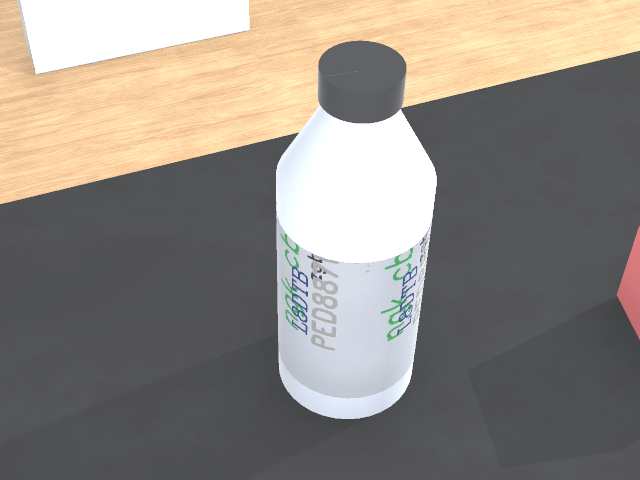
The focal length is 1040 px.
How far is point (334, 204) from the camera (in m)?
0.363
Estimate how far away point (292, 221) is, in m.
0.377
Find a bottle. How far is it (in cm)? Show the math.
Position in the image: (352, 238)
Endpoints: (276, 230), (430, 230)
Apparent size = 430 - 276 = 154 px
Real size ≈ 5.8 cm
Distance = focal length * real size / apparent size = 1040 * 5.8 / 154 = 39.2 cm
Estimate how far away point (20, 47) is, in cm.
172.0
